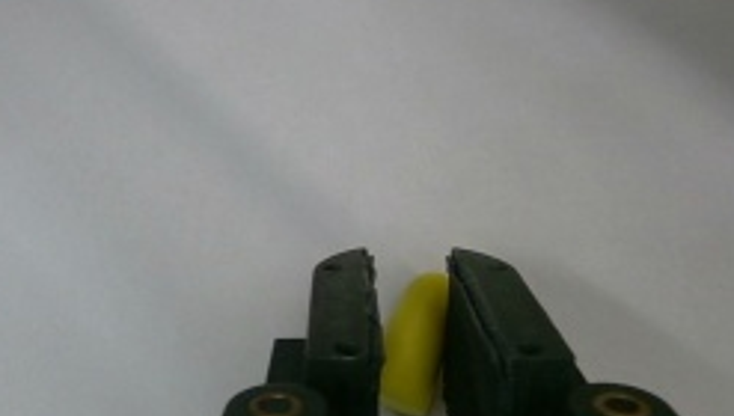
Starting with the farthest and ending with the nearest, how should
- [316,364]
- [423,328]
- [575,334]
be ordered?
[575,334], [423,328], [316,364]

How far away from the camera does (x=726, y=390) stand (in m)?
0.107

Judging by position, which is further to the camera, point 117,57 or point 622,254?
point 117,57

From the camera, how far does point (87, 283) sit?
123 mm

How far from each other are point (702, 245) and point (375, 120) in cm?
6.6

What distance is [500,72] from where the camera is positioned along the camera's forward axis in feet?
0.451

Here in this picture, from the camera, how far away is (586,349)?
4.40 inches

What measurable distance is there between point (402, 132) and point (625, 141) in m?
0.044

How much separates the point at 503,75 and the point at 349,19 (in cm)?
3.6

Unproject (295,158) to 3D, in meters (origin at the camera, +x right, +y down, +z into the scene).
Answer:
(-0.014, -0.010, 0.132)

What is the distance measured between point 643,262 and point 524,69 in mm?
47

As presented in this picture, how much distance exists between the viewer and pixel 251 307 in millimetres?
119

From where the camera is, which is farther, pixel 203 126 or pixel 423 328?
pixel 203 126

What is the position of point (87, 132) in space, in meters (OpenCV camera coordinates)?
(-0.060, -0.016, 0.138)

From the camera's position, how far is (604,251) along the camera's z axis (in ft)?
0.391

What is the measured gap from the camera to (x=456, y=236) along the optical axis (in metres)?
0.123

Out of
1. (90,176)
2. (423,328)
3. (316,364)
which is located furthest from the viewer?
(90,176)

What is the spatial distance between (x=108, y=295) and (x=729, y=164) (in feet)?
0.398

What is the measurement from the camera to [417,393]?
94 millimetres

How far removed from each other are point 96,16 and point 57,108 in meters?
0.025

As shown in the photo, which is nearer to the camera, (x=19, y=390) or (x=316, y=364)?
(x=316, y=364)

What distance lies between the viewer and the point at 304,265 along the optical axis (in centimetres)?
12.2

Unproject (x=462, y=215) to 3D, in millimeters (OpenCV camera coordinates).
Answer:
(18, 2, 124)
